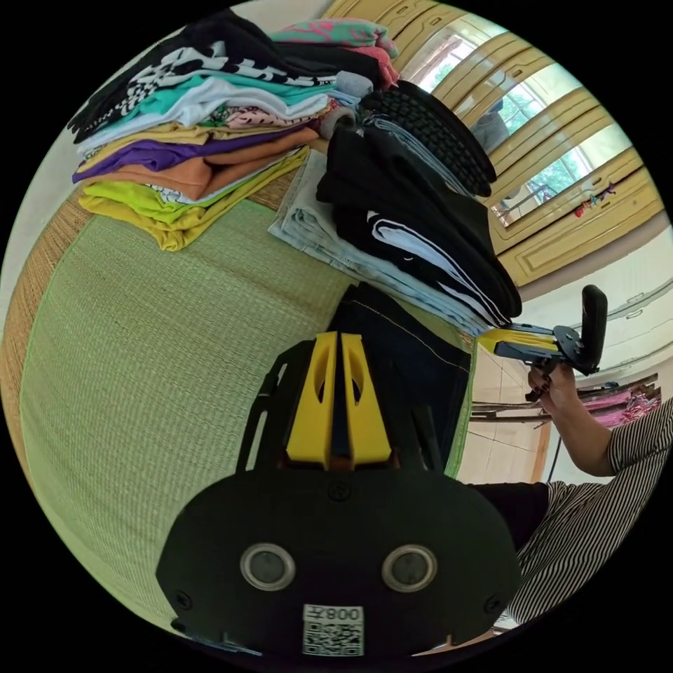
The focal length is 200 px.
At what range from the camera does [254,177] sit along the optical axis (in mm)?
285

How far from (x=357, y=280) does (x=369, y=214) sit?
13.1 centimetres

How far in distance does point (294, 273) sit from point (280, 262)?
0.101ft

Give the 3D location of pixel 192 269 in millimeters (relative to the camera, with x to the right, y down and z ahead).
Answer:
(-228, -113, 241)

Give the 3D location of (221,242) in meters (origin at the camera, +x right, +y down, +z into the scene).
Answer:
(-0.194, -0.165, 0.266)

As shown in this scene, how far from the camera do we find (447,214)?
0.663 feet

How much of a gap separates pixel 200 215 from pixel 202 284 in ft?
0.401

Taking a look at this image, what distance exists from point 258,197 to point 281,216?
0.341ft

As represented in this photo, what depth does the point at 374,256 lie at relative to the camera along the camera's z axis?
0.988 feet

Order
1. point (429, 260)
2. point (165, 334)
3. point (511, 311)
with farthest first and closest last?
1. point (511, 311)
2. point (429, 260)
3. point (165, 334)

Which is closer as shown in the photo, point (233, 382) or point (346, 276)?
point (233, 382)

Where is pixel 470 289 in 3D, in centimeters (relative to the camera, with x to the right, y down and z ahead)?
(24.0, -9.9, 30.8)

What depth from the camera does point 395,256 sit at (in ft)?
0.943

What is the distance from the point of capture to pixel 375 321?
1.032ft

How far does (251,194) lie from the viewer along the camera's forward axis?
0.302 meters

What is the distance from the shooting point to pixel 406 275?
1.081 ft

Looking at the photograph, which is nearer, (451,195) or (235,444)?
(235,444)

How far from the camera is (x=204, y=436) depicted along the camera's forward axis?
206 mm

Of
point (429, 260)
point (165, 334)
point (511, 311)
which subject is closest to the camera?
point (165, 334)

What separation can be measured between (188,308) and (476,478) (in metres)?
2.258

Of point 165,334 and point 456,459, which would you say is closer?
point 165,334

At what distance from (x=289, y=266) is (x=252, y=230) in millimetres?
101

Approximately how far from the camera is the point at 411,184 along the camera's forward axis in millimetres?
173
